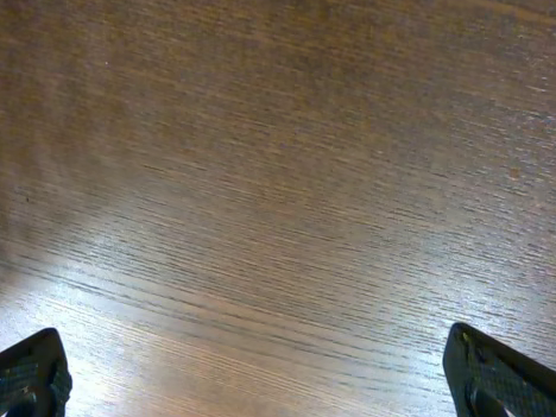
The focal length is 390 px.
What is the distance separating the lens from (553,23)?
0.383 ft

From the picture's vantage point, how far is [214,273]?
7.00 inches

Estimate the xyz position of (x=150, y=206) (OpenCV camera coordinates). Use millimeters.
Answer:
(-56, -1, 167)

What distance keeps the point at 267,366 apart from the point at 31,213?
14.0 centimetres

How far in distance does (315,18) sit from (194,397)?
20.5cm

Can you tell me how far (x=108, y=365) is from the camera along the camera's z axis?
0.723ft

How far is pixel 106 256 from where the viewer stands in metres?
0.184

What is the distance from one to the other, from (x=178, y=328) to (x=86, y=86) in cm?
12.4

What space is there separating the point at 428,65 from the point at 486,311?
104 mm

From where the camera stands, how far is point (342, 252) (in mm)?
162

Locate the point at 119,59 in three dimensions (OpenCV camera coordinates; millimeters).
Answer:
(-59, -55, 141)

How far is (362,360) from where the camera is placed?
0.187 meters

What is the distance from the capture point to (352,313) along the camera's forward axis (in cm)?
17.5

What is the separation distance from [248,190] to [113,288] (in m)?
0.094

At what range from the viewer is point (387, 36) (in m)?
0.124

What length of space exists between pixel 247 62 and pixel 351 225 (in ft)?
0.240

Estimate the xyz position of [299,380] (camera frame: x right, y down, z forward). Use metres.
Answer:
(0.011, 0.089, 0.200)

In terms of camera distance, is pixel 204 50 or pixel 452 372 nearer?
pixel 452 372

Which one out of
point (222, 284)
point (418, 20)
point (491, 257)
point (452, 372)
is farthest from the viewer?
point (222, 284)

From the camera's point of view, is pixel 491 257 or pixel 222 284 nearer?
pixel 491 257

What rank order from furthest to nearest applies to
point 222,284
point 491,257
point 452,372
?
point 222,284 → point 491,257 → point 452,372

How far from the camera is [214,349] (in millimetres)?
200
